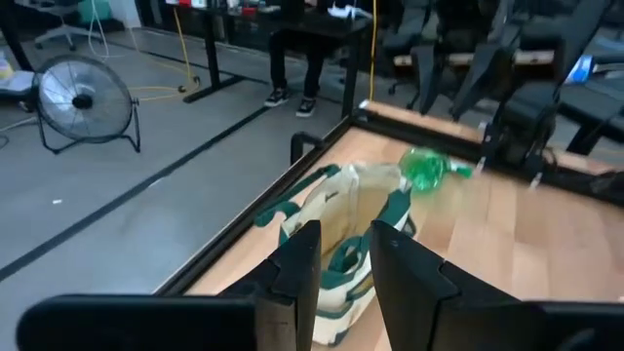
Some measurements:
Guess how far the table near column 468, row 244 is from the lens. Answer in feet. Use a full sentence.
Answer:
From where the picture was taken, the table near column 468, row 244 is about 1.7 ft away.
